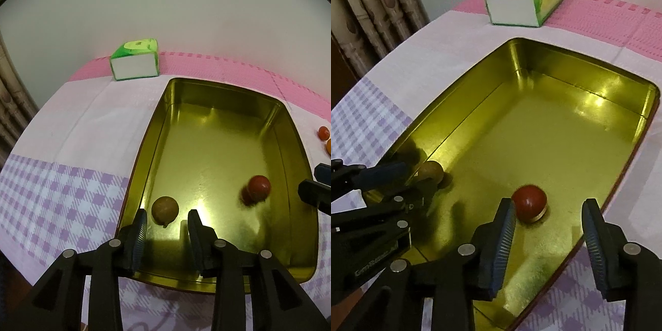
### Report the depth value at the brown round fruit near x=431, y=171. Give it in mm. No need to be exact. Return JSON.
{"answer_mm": 215}

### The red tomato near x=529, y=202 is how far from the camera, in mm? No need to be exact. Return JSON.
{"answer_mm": 170}

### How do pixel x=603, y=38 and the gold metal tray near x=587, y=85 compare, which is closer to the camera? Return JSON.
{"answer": "gold metal tray near x=587, y=85"}

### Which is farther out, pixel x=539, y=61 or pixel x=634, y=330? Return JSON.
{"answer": "pixel x=539, y=61"}

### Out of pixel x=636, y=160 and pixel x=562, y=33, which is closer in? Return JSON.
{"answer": "pixel x=636, y=160"}

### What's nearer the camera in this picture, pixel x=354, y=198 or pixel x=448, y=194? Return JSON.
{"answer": "pixel x=448, y=194"}

